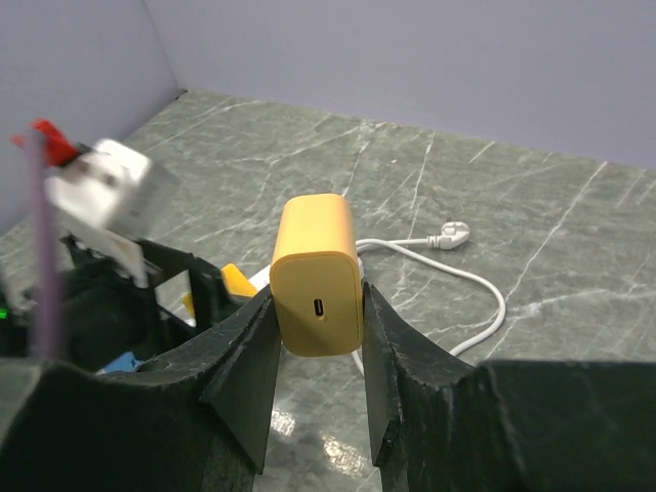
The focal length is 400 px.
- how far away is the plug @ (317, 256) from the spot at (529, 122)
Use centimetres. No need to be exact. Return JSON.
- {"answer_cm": 55}
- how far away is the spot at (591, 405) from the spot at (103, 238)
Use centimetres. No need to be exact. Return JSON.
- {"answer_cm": 23}
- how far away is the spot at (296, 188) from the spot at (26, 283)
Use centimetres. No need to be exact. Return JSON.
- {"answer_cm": 40}
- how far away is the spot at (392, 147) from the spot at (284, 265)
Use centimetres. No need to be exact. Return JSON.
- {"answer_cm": 54}
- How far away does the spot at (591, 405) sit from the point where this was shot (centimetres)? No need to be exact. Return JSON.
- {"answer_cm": 3}
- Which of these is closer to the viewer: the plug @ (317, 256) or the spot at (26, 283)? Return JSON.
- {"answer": "plug @ (317, 256)"}
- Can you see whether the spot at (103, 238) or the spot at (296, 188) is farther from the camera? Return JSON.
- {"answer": "spot at (296, 188)"}
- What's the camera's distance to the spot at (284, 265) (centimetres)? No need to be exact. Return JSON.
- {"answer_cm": 12}
